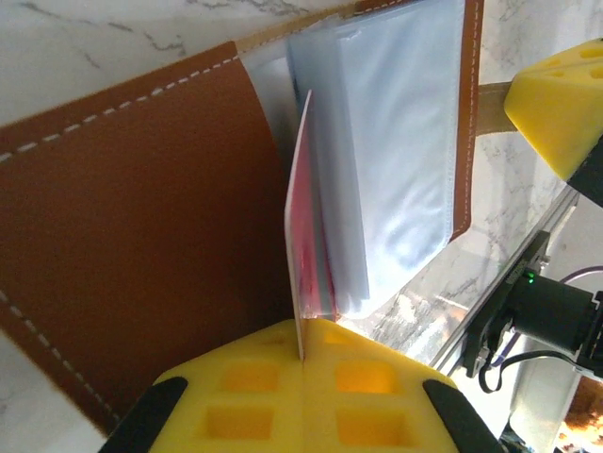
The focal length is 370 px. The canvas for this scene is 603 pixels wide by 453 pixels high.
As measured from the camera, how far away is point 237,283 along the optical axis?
9.5 centimetres

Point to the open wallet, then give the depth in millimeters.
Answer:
[142, 217], 74 millimeters

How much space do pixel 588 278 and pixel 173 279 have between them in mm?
721

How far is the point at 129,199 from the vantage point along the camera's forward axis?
0.071m

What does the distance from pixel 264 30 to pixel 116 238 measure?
57 mm

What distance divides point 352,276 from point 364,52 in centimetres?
6.7

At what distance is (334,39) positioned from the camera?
0.084 meters

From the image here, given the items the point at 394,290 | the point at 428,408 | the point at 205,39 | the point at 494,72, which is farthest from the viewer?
the point at 494,72

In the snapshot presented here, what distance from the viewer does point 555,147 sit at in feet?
0.427

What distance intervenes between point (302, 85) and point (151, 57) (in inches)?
1.49

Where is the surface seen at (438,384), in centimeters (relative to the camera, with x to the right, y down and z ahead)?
(2.3, 2.7, 6.1)

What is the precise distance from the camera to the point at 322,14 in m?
0.096

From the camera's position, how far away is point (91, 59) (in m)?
0.063

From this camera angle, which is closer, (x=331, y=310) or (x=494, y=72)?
(x=331, y=310)

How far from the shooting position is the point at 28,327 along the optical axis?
0.065m

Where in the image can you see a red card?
(303, 237)

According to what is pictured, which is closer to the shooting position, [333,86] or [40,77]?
[40,77]

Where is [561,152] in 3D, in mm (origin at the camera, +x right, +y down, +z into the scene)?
(92, -26, 129)

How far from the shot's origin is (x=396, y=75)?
0.100 m
